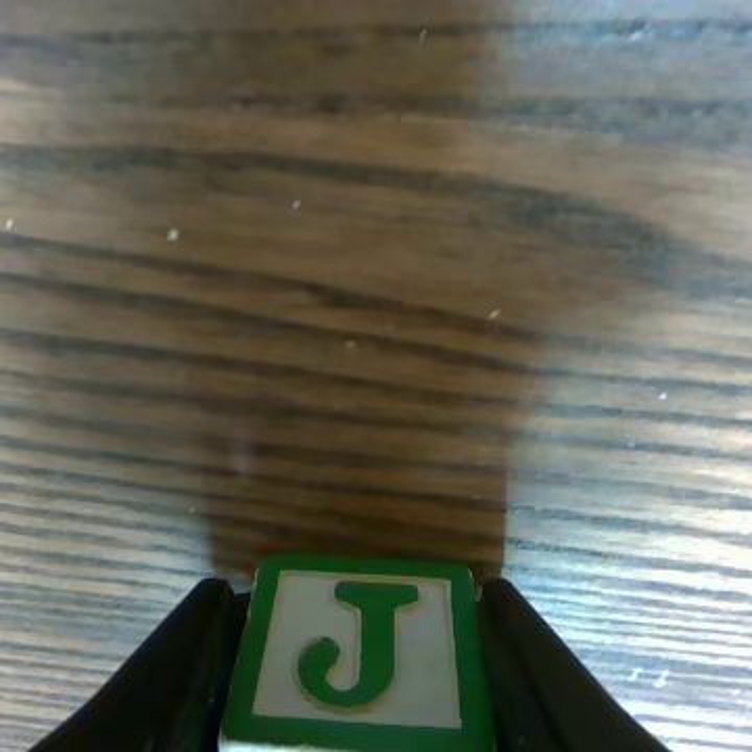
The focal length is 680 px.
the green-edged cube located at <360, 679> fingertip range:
1.7 cm
